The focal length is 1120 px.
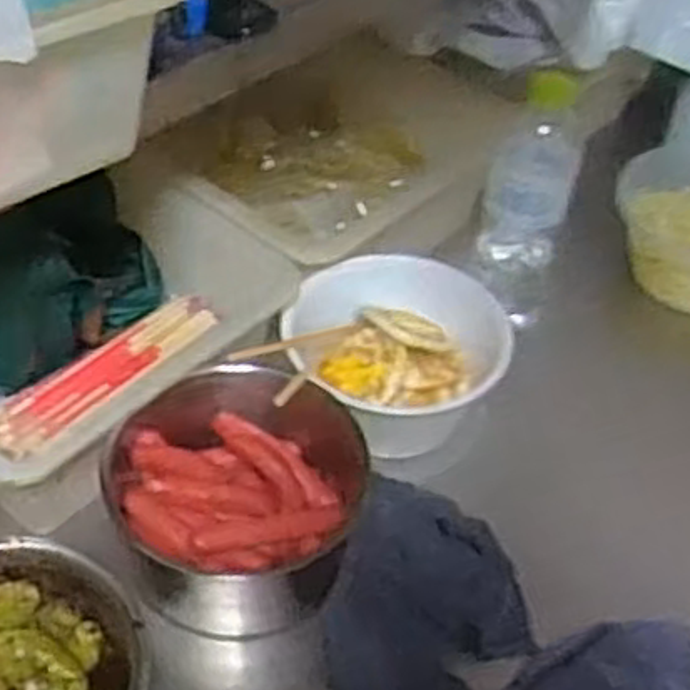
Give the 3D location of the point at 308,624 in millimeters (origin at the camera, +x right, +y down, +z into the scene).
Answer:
(-26, 185, 749)

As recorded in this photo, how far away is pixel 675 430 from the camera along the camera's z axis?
1009 millimetres

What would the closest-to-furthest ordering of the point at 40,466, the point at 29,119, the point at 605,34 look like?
1. the point at 29,119
2. the point at 40,466
3. the point at 605,34

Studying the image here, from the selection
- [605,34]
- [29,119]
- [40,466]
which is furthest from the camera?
[605,34]

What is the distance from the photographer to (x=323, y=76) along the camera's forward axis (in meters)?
1.08

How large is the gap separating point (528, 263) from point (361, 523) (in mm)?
308

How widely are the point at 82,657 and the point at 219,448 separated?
174mm

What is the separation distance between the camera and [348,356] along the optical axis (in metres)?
0.87

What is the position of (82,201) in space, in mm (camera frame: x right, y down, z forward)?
(-214, -117, 890)

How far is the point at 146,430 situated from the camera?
30.66 inches

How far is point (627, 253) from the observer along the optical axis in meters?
1.03

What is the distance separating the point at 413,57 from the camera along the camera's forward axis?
1.08m

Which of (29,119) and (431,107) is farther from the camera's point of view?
(431,107)

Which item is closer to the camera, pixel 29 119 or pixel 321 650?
pixel 29 119

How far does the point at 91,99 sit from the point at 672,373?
2.056 feet

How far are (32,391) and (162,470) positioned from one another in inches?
5.21

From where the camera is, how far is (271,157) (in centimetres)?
108.8

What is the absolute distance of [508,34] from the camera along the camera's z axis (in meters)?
1.05

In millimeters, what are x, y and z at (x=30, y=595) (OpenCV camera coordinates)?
(-203, 162, 709)

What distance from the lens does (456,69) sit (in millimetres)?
1078

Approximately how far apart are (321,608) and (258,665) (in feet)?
0.19

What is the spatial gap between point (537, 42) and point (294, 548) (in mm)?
545
